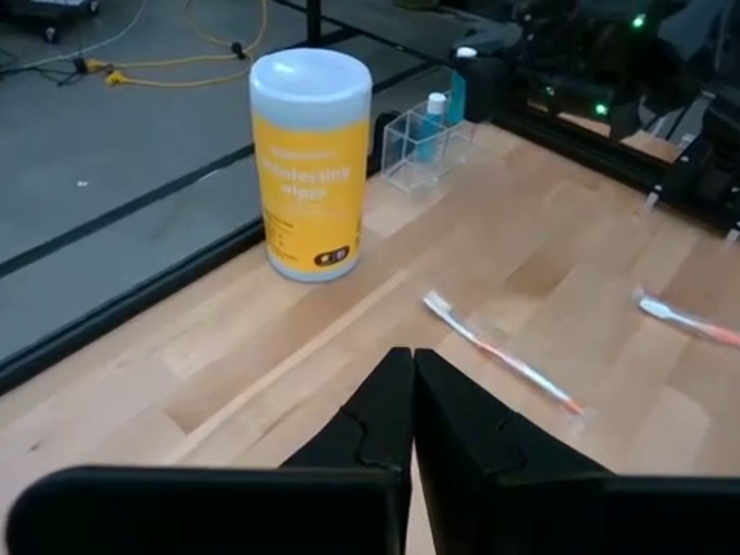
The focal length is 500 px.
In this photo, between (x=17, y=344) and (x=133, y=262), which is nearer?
(x=17, y=344)

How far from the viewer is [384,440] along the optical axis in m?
0.065

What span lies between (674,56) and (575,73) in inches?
3.41

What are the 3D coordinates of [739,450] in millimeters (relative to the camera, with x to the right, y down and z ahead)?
(328, 154, 443)

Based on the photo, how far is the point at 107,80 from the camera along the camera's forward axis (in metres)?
2.610

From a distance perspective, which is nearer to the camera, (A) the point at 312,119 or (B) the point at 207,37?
(A) the point at 312,119

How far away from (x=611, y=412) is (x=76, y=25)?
373.1 cm

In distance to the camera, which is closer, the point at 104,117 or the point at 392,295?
the point at 392,295

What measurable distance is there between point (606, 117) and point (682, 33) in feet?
0.303

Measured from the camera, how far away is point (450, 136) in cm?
78.5

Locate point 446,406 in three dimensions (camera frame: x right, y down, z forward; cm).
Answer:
(1.2, 2.0, 7.7)

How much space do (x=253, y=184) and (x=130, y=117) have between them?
824 mm

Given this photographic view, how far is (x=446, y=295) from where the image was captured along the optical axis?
552mm

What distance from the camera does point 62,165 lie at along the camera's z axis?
6.807ft

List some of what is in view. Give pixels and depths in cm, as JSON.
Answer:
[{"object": "yellow canister", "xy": [309, 161], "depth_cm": 44.0}, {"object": "toothbrushing station", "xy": [418, 142], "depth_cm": 69.1}]

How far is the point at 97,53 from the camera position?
2830mm

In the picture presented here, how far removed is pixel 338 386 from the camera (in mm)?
462

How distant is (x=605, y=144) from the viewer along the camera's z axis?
0.781 m
